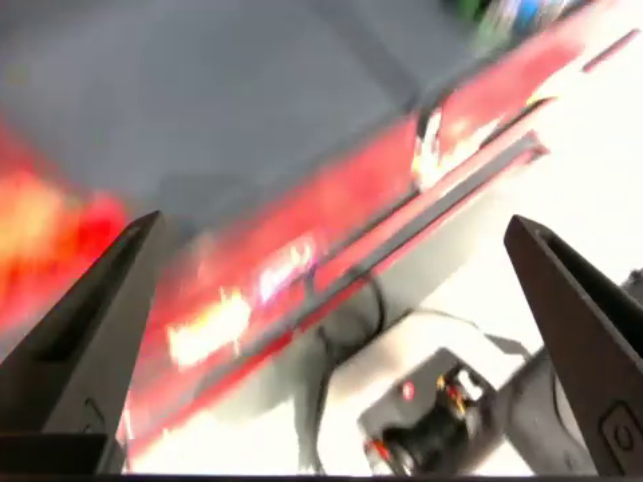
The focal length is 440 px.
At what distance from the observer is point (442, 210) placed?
119.0 cm

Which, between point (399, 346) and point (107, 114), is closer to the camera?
point (107, 114)

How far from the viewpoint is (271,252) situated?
0.730 feet

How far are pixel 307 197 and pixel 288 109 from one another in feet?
0.159

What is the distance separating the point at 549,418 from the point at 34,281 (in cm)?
36.5

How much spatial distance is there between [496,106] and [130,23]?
8.50 inches

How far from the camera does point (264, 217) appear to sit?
0.206 m

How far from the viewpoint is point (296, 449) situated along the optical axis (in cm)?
101.1

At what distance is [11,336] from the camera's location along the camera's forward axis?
0.573 ft

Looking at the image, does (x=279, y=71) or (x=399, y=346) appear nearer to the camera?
(x=279, y=71)

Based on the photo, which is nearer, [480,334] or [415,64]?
[415,64]

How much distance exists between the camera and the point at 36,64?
21.1 cm

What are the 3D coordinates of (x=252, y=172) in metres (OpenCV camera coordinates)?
(-0.033, -0.033, 0.211)

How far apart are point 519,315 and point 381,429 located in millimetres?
555

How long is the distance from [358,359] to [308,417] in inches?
9.29

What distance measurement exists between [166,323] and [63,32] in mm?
156

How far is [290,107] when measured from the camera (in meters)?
0.226

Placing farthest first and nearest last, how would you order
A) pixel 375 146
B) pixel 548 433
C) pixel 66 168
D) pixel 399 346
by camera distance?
1. pixel 399 346
2. pixel 548 433
3. pixel 375 146
4. pixel 66 168

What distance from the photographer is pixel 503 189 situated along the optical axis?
134.5 centimetres

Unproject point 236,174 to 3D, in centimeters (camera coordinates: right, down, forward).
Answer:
(-4.1, -3.1, 21.0)

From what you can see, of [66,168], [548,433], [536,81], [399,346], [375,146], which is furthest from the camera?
[399,346]

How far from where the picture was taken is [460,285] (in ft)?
4.038

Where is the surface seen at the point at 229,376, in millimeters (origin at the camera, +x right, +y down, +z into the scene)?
(-200, 298, 949)
